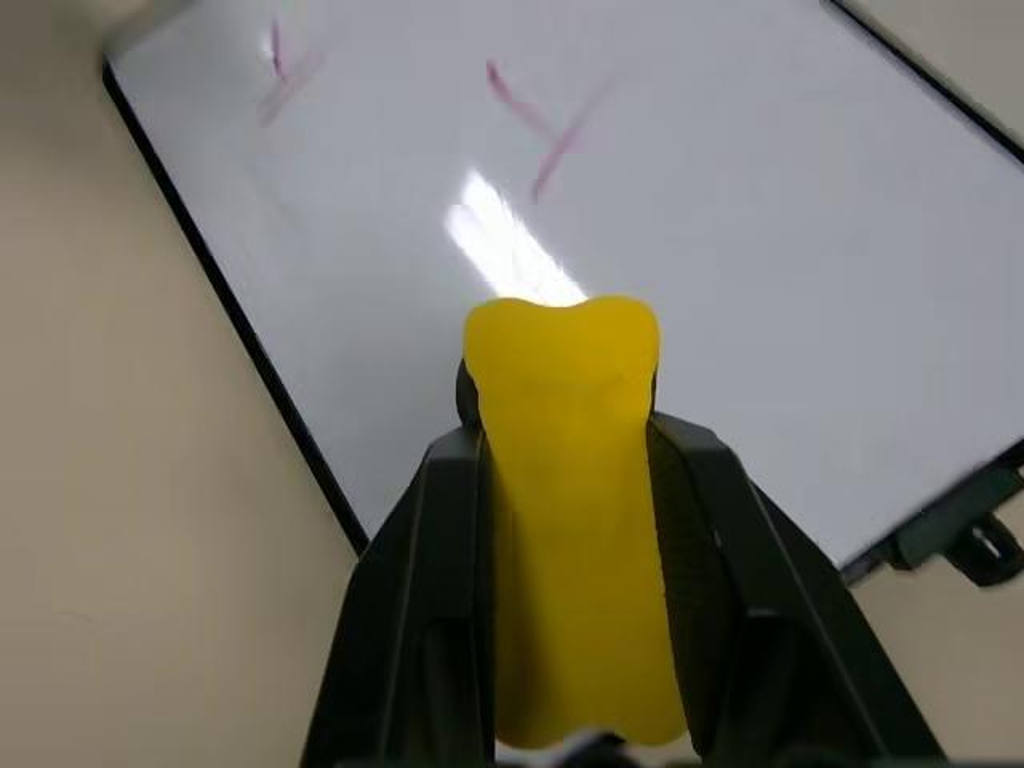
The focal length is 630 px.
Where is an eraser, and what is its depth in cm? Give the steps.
Location: (570, 482)
Opposite edges: (559, 308), (588, 726)
Size in the image = √((588 − 559)² + (726 − 308)²) = 419 px
Real size ≈ 6.1 cm
Distance = focal length × real size ÷ size in the image = 630 × 6.1 ÷ 419 = 9.2 cm
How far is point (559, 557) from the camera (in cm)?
8.6
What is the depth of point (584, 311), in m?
0.103
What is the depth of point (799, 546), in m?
0.067
